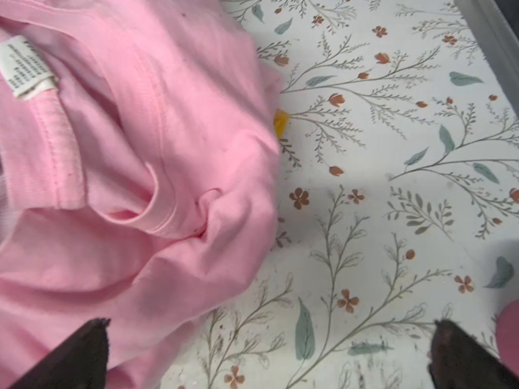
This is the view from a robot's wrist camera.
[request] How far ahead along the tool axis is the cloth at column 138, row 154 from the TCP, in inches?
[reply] 3
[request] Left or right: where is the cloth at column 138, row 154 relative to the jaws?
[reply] left
